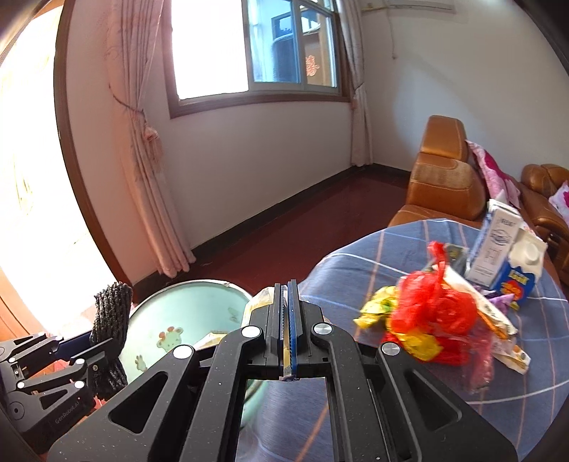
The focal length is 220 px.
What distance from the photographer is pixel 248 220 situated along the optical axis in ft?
4.943

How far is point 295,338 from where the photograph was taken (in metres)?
0.079

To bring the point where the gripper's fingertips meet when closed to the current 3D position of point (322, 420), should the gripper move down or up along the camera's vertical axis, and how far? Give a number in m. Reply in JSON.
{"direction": "down", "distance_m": 0.128}

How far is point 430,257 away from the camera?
1.008 feet

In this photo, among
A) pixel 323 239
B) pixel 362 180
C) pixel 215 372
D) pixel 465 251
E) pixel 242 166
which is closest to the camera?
pixel 215 372

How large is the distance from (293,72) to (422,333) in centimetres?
187.9

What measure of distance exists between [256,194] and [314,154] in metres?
0.691

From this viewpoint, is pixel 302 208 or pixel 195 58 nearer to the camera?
pixel 195 58

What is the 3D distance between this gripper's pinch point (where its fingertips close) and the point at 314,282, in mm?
171

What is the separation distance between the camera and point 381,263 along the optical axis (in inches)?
12.02

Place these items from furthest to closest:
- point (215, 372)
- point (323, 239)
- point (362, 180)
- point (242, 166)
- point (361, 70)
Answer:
1. point (362, 180)
2. point (361, 70)
3. point (323, 239)
4. point (242, 166)
5. point (215, 372)

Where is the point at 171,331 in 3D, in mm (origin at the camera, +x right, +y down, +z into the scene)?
(-193, 174, 324)

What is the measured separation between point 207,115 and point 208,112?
17 millimetres

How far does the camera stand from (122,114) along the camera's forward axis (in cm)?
62.8

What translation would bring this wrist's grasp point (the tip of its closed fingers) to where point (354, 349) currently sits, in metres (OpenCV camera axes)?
(0.024, 0.003, -0.064)

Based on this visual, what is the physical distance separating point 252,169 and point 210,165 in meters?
0.317

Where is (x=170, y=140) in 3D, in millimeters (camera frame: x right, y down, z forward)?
(-552, -460, 921)

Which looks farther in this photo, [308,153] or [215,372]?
[308,153]

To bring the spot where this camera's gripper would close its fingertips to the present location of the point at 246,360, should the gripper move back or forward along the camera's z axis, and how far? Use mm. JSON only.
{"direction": "back", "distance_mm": 62}

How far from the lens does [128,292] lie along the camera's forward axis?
17.6 cm

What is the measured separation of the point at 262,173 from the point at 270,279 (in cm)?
72.8

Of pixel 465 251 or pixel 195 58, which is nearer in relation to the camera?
pixel 465 251

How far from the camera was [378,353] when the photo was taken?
0.207ft

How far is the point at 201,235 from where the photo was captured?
1.265 m

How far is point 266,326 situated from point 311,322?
0.064 ft

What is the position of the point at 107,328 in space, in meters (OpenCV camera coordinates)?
(-0.151, 0.083, 0.133)

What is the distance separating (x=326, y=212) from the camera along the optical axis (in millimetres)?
1783
